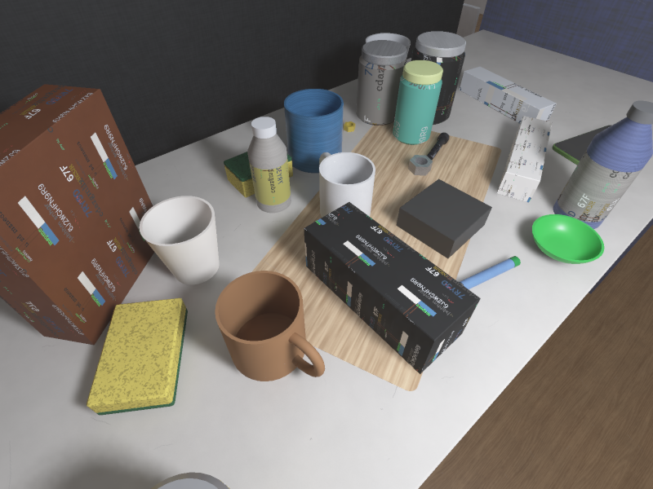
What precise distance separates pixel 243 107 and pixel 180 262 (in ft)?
1.641

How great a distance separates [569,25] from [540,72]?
16.0cm

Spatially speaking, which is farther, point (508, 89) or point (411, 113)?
point (508, 89)

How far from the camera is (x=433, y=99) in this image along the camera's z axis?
60.5cm

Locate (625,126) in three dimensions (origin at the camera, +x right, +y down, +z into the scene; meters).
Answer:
(0.347, -0.137, 0.439)

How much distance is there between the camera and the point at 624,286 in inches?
47.92

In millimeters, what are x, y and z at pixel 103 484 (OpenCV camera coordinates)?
(-189, 203, 320)

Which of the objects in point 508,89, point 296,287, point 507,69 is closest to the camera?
point 296,287

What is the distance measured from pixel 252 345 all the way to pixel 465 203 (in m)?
0.343

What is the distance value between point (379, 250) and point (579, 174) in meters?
0.303

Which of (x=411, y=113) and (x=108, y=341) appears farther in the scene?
(x=411, y=113)

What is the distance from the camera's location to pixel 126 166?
42.1cm

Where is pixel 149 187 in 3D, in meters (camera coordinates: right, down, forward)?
(-0.275, -0.088, 0.588)

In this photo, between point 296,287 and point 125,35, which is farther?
point 125,35

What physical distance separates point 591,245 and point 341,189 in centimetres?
33.0

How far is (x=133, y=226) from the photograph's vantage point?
0.446 m

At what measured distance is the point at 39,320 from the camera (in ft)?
1.258

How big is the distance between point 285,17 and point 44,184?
61.1 centimetres

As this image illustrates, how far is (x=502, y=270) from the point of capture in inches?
18.22

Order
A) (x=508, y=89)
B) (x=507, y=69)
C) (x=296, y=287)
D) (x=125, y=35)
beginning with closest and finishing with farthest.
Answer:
(x=296, y=287) < (x=125, y=35) < (x=508, y=89) < (x=507, y=69)

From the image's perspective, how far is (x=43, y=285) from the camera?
33.3cm

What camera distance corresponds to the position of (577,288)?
1.502ft

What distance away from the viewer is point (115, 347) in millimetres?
377
